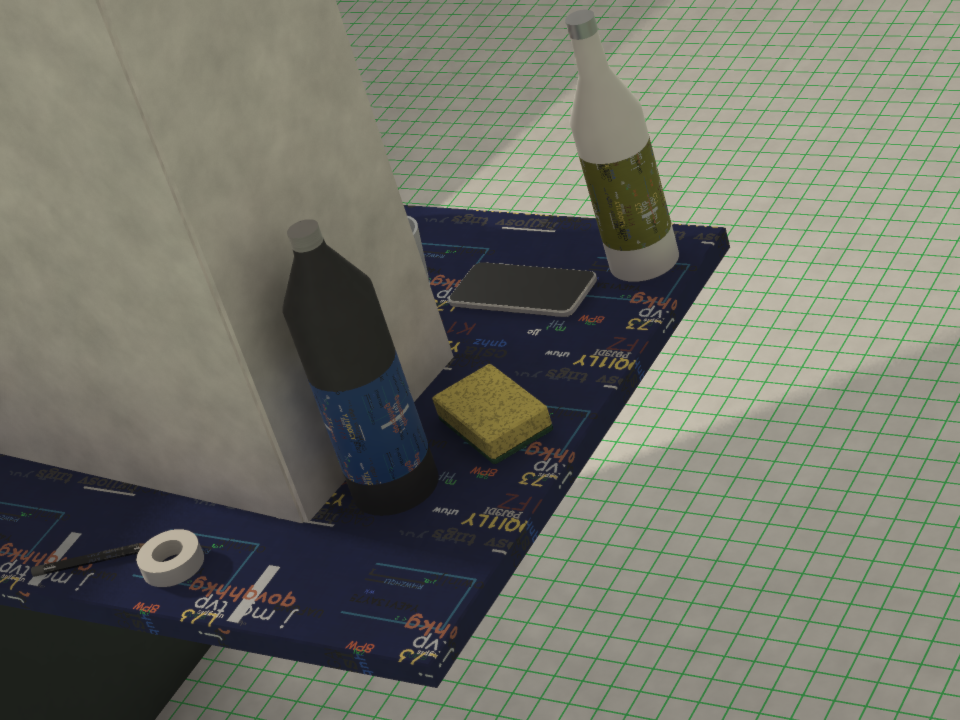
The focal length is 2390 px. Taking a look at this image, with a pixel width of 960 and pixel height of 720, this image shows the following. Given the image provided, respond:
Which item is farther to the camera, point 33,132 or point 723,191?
point 723,191

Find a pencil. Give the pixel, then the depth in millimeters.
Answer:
(86, 559), 2382 millimeters

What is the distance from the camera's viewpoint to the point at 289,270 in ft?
7.454

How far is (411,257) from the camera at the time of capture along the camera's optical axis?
7.968 feet

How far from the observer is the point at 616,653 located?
324.1 cm

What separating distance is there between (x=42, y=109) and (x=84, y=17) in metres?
0.145

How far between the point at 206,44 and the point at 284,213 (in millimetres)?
197

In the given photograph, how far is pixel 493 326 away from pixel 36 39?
64.8cm

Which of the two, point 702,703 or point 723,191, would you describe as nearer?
point 702,703

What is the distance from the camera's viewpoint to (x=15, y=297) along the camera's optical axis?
7.800ft

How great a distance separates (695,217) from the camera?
4.050 meters

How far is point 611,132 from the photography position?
2.431m

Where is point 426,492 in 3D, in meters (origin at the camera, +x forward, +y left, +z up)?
(2.330, 0.052, -0.129)

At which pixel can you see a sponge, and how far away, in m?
[492,413], 2.364 m

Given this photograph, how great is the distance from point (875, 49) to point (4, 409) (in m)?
2.271

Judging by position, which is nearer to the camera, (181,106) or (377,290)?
(181,106)

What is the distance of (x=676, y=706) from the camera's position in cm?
313.0

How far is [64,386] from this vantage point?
2.433 metres

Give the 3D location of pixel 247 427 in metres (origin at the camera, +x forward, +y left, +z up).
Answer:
(2.299, 0.223, -0.065)
